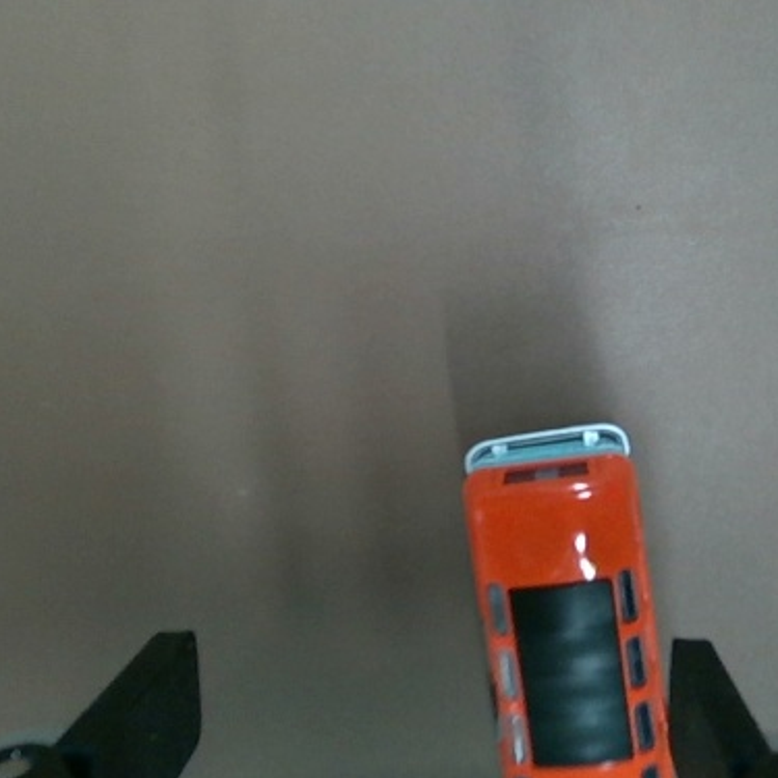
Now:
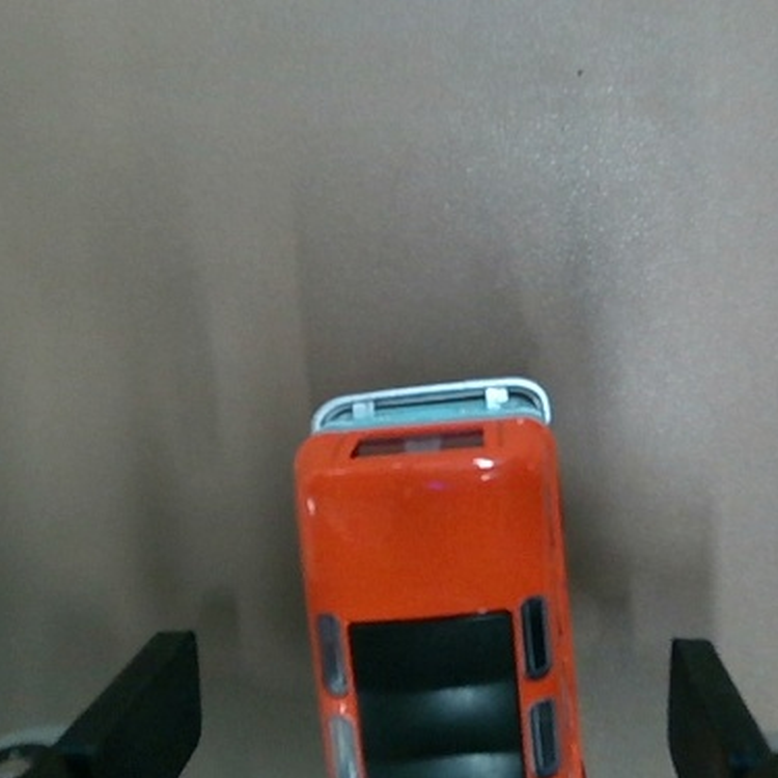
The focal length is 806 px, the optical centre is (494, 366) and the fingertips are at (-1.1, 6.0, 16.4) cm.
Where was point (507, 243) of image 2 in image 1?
[592, 328]
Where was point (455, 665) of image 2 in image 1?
[576, 613]
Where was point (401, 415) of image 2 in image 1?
[527, 453]
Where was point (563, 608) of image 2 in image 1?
[644, 577]
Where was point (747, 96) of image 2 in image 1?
[759, 216]
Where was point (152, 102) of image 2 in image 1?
[334, 245]
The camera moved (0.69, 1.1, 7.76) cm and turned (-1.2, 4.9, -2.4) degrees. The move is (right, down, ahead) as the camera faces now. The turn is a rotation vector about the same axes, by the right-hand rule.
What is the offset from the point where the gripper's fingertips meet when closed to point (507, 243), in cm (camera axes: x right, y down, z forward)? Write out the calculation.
Match in image 1: (592, 328)
Lens distortion: small
Without the rotation = (592, 328) rotated by (1.2, -4.9, 2.4) degrees = (525, 314)
Disparity in y = 314 - 243 = 71 px
Pixels from centre = 314 - 366 = -52 px
Depth = (focal length * move down - pixels from centre * move ahead) / disparity = (806 * 1.1 - (-52) * 7.76) / 71 = (886.6 - (-403.52)) / 71 = 1290.12 / 71 = 18.2 cm
Right of the camera = (x - centre x) * depth / focal length = (507 - 494) * 18.2 / 806 = 0.3 cm
Down from the camera = (y - centre y) * depth / focal length = (243 - 366) * 18.2 / 806 = -2.8 cm
From the fingertips = (right, down, depth) - fingertips = (0.3, -2.8, 18.2) - (-1.1, 6.0, 16.4) = (1.4, -8.8, 1.8) cm
Between the fingers? no
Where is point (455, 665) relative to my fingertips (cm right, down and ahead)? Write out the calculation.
Match in image 1: (576, 613)
Lens distortion: small
Without the rotation = (576, 613) rotated by (1.2, -4.9, 2.4) degrees = (497, 595)
Disparity in y = 595 - 665 = -70 px
Pixels from centre = 595 - 366 = 229 px
Depth = (focal length * move down - pixels from centre * move ahead) / disparity = (806 * 1.1 - 229 * 7.76) / (-70) = (886.6 - 1777.04) / (-70) = -890.44 / (-70) = 12.7 cm
Right of the camera = (x - centre x) * depth / focal length = (455 - 494) * 12.7 / 806 = -0.6 cm
Down from the camera = (y - centre y) * depth / focal length = (665 - 366) * 12.7 / 806 = 4.7 cm
From the fingertips = (right, down, depth) - fingertips = (-0.6, 4.7, 12.7) - (-1.1, 6.0, 16.4) = (0.5, -1.3, -3.7) cm
Between the fingers? maybe
